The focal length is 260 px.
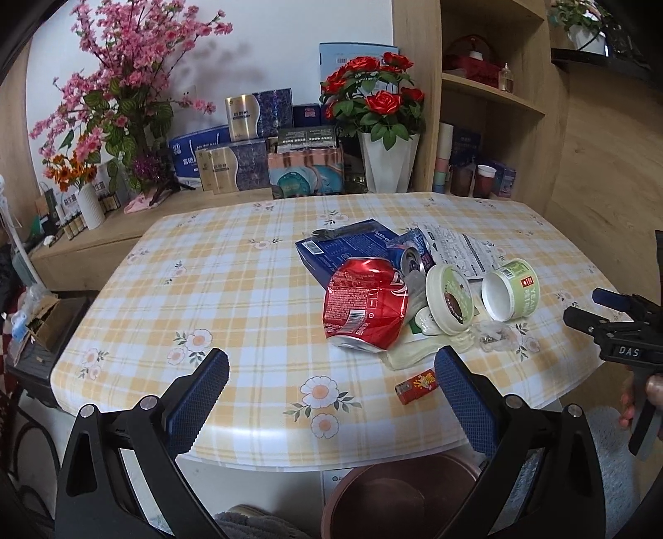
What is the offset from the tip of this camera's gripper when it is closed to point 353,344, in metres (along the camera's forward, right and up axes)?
(0.114, 0.023, -0.033)

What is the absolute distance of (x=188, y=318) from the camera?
1.065 ft

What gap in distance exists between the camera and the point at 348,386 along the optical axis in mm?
251

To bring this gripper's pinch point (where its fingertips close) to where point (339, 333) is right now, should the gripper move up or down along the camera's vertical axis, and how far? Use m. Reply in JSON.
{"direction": "down", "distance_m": 0.024}

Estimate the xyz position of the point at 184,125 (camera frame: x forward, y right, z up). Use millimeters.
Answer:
(784, -595, 616)

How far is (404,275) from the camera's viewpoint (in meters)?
0.32

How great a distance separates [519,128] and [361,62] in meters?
0.63

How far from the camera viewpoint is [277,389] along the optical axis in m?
0.25

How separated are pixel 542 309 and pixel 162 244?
0.77 meters

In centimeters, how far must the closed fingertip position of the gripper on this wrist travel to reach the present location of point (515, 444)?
10.1

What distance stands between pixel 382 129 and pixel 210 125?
0.71m

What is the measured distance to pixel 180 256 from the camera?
17.75 inches

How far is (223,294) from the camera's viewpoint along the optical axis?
0.36 meters

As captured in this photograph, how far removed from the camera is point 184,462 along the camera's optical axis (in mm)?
508

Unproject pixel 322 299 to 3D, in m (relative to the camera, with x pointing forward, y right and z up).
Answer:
(0.353, -0.010, -0.032)

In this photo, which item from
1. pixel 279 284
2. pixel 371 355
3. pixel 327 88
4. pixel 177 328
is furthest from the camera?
pixel 327 88

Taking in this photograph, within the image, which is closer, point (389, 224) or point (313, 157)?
point (389, 224)

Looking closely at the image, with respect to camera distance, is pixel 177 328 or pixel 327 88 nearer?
pixel 177 328

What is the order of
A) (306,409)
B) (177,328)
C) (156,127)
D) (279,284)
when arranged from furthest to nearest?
(156,127) > (279,284) > (177,328) > (306,409)

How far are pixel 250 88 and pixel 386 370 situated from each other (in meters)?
1.00

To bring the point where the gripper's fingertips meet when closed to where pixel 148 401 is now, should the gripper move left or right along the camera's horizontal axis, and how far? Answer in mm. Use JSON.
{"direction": "left", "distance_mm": 61}

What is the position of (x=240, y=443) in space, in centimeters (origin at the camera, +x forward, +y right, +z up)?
(20.3, -8.8, -16.6)

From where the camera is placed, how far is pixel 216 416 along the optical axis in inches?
8.60

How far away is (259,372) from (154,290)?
26.6 centimetres

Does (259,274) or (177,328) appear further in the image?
(259,274)

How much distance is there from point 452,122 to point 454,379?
1059 millimetres

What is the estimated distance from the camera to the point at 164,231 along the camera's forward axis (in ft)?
1.78
